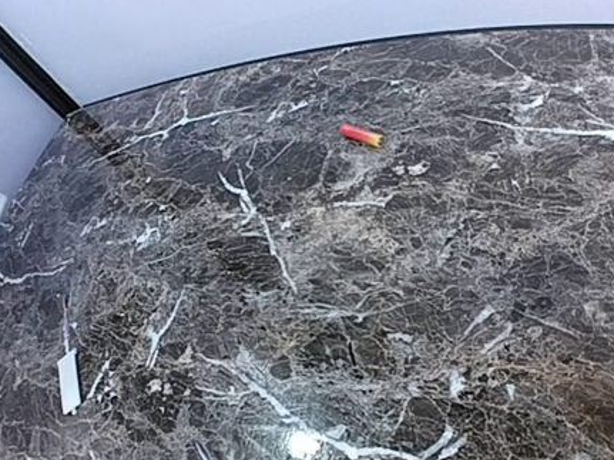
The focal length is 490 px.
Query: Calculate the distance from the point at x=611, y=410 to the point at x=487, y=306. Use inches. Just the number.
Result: 3.7
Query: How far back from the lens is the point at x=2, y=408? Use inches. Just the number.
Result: 16.7
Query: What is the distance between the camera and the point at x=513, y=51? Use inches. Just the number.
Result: 14.9
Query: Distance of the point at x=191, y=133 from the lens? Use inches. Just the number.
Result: 20.6
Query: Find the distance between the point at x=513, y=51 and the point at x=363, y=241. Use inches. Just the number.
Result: 8.6
